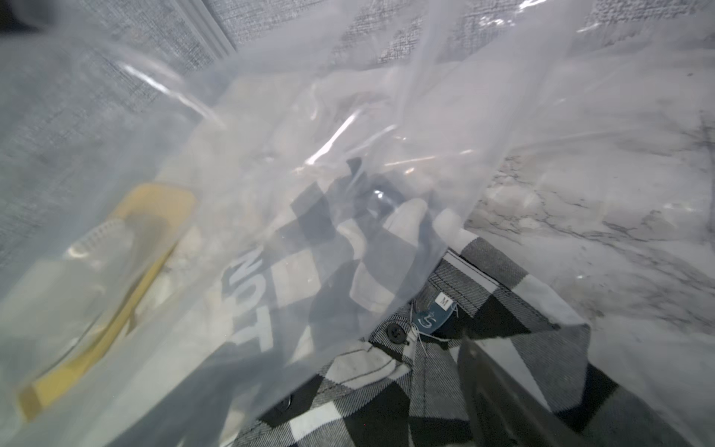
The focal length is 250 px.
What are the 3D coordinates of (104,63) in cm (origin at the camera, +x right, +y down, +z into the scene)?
(-44.7, -26.2, 45.9)

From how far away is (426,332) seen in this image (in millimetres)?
155

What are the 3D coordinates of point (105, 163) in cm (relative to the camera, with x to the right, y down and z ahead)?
(-47.1, -9.6, 48.4)

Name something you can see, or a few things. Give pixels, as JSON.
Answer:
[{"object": "folded black-and-white checked shirt", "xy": [445, 368]}]

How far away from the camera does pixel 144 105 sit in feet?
1.670

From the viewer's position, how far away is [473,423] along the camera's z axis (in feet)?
0.281

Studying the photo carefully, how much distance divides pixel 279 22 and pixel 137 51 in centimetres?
28.6

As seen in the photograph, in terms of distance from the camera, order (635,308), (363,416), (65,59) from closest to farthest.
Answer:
(363,416), (635,308), (65,59)

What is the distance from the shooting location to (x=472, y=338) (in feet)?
0.492

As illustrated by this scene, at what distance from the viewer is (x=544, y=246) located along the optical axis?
0.194 metres

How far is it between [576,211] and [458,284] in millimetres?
121

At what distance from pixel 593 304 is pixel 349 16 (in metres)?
0.456

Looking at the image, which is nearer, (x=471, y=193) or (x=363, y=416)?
(x=363, y=416)

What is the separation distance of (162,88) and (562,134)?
685 millimetres

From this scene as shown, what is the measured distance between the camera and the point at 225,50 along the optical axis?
1.930ft

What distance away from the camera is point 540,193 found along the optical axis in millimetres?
215

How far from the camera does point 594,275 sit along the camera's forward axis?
0.175 metres

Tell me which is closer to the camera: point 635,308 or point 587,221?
point 635,308
